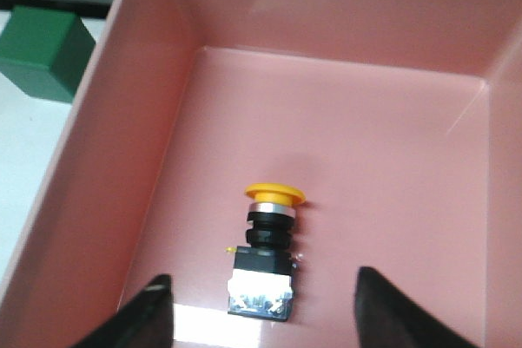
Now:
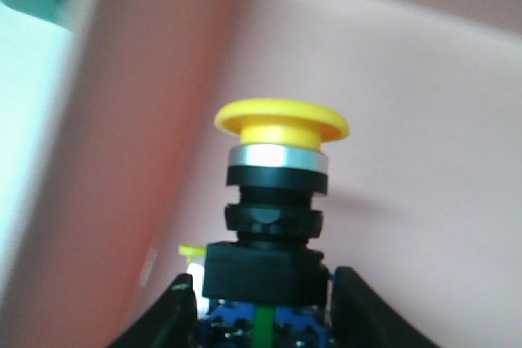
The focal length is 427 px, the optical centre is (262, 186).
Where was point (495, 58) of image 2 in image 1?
[369, 78]
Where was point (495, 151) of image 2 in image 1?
[378, 143]
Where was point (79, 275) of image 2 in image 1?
[84, 258]
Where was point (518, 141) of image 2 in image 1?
[394, 133]
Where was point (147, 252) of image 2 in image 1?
[134, 252]
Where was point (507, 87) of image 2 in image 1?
[381, 97]
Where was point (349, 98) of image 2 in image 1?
[269, 122]
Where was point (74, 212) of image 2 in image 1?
[75, 212]
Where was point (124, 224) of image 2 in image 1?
[112, 226]
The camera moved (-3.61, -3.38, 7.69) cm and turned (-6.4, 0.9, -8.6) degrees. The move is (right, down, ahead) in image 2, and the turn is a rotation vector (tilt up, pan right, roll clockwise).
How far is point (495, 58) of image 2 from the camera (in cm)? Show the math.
Match in image 1: (369, 78)
Lens distortion: small
Without the rotation = (369, 78) rotated by (6.4, -0.9, 8.6) degrees = (384, 44)
Disparity in x = 384 - 495 = -111 px
Pixels from centre = 384 - 262 = 122 px
Depth = (focal length * move right - pixels from centre * move ahead) / disparity = (427 * (-3.61) - 122 * 7.69) / (-111) = (-1541.47 - 938.18) / (-111) = -2479.65 / (-111) = 22.3 cm
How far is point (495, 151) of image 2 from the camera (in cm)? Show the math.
Match in image 1: (378, 143)
Lens distortion: small
Without the rotation = (378, 143) rotated by (6.4, -0.9, 8.6) degrees = (381, 112)
Disparity in x = 381 - 495 = -114 px
Pixels from centre = 381 - 262 = 119 px
Depth = (focal length * move right - pixels from centre * move ahead) / disparity = (427 * (-3.61) - 119 * 7.69) / (-114) = (-1541.47 - 915.11) / (-114) = -2456.58 / (-114) = 21.5 cm
